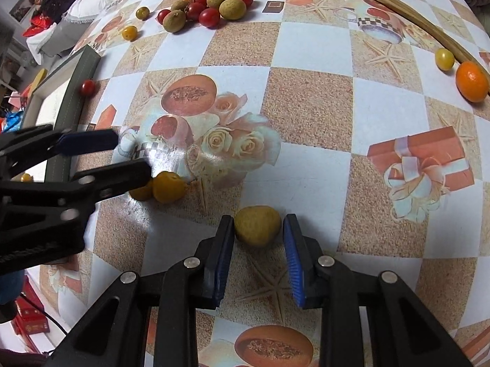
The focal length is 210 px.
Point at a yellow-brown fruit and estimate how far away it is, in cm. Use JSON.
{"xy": [258, 224], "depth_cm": 10.8}
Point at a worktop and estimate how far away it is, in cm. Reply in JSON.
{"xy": [332, 104], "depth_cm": 14.2}
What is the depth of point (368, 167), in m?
0.13
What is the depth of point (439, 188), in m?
0.11
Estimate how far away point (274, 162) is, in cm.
13.8
